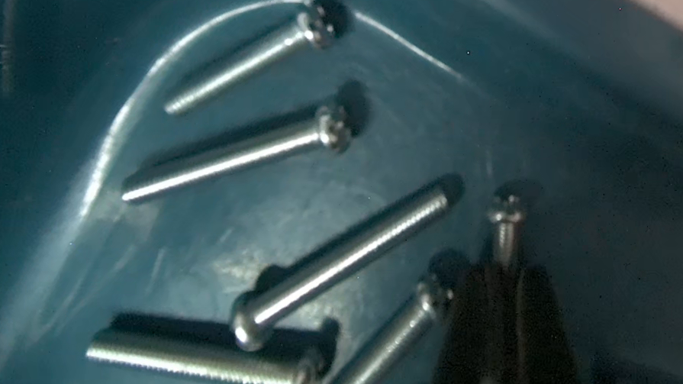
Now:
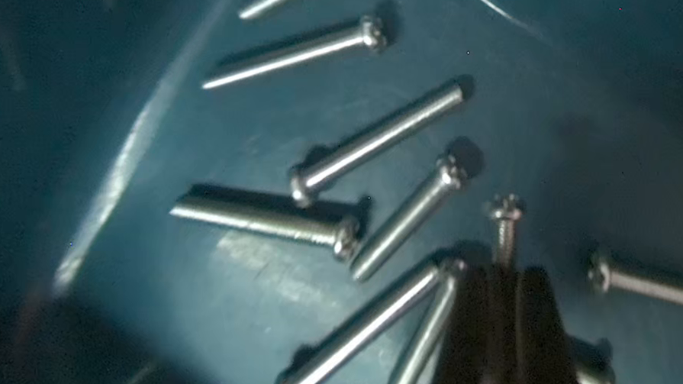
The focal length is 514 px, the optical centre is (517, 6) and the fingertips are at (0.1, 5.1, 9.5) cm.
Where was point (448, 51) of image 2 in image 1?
[429, 144]
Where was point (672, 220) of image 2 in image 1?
out of view
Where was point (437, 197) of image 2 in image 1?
[417, 330]
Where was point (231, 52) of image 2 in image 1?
[160, 150]
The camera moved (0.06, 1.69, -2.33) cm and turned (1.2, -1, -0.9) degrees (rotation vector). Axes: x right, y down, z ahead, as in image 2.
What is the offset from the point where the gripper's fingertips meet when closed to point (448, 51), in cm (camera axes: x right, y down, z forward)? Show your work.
Same point in image 1: (429, 144)
Lens distortion: small
With the camera's turn undone = (429, 144) rotated by (-1.2, 1, 0.9) degrees = (435, 154)
Shift in y = 154 - 51 = 103 px
Pixels from centre = 154 - 6 = 148 px
Depth = (focal length · move down - pixels from centre · move ahead) / shift = (514 · 1.69 - 148 · (-2.33)) / 103 = (868.66 - (-344.84)) / 103 = 1213.5 / 103 = 11.8 cm
Right of the camera = (x - centre x) · depth / focal length = (448 - 517) · 11.8 / 514 = -1.6 cm
Down from the camera = (y - centre y) · depth / focal length = (51 - 6) · 11.8 / 514 = 1.0 cm
From the fingertips = (right, down, depth) - fingertips = (-1.6, 1.0, 11.8) - (0.1, 5.1, 9.5) = (-1.7, -4.1, 2.3) cm
Is that point where the fingertips would close? no
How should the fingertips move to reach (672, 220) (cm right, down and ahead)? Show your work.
Same point in image 1: out of view, so can't triangulate
Depth ≈ 12.0 cm
Right of the camera ≈ 3.6 cm
Down from the camera ≈ 4.7 cm
From the fingertips = (right, down, depth) - fingertips = (3.6, 4.7, 12.0) - (0.1, 5.1, 9.5) = (3.5, -0.4, 2.5) cm
Is that point where the fingertips would close? no
